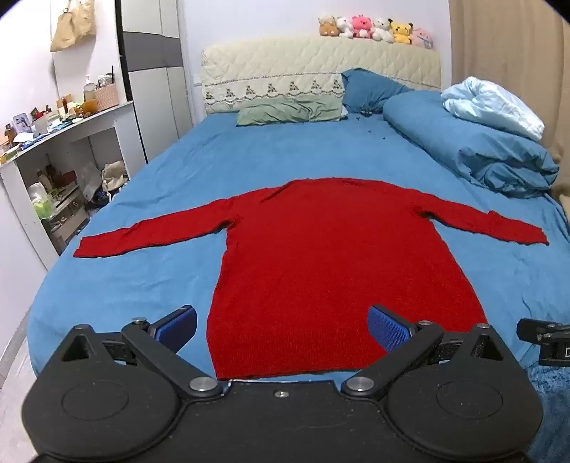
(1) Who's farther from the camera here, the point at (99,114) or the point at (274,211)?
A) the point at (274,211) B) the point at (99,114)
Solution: B
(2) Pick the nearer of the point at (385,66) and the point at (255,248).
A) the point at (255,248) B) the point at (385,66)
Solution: A
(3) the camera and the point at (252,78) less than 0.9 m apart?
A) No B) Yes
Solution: A
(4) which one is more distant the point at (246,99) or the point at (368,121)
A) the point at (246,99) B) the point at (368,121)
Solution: A
